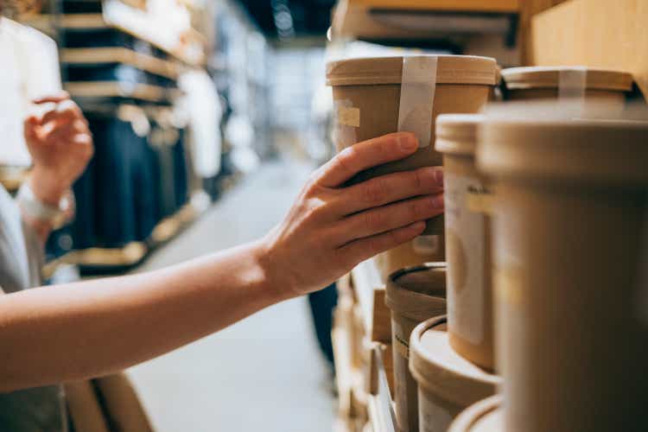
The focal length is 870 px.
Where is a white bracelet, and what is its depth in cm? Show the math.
Location: (42, 207)
Endpoints: (16, 195), (66, 218)
Size in pixels = sqrt((66 - 16)**2 + (218 - 195)**2) = 55 px
True size ~ 7.2 cm
Depth = focal length * true size / size in pixels = 870 * 7.2 / 55 = 113.9 cm
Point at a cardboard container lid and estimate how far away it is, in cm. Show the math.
Location: (394, 71)
Endpoints: (327, 73), (496, 69)
Size in pixels = sqrt((496 - 327)**2 + (73 - 69)**2) = 169 px
True size ~ 14.3 cm
Depth = focal length * true size / size in pixels = 870 * 14.3 / 169 = 73.6 cm
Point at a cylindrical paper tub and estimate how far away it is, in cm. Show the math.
Location: (466, 240)
Endpoints: (458, 114), (475, 363)
Size in pixels = sqrt((475 - 458)**2 + (363 - 114)**2) = 250 px
True size ~ 16.7 cm
Depth = focal length * true size / size in pixels = 870 * 16.7 / 250 = 58.1 cm
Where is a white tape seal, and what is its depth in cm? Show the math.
Location: (417, 97)
Endpoints: (419, 56), (419, 147)
Size in pixels = 147 - 56 = 91 px
True size ~ 7.6 cm
Depth = focal length * true size / size in pixels = 870 * 7.6 / 91 = 72.7 cm
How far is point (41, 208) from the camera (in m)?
1.129
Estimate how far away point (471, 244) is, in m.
0.579
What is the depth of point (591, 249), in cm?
44.2
